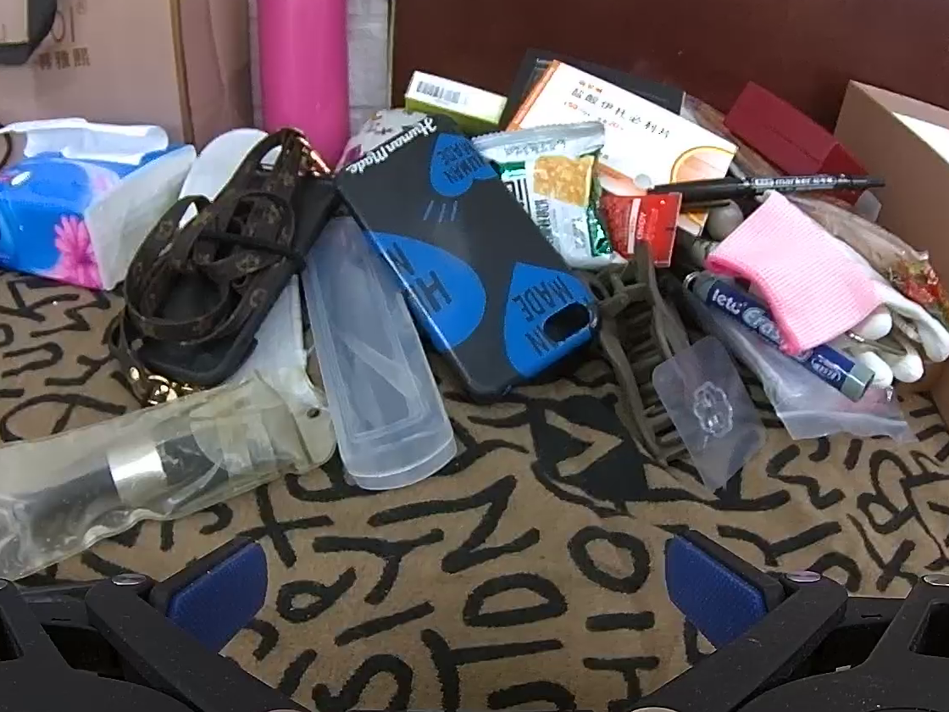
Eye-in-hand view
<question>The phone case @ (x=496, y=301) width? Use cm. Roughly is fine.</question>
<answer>It's about 7cm across.</answer>
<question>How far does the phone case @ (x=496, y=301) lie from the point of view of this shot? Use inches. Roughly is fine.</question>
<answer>Looks like 11in.</answer>
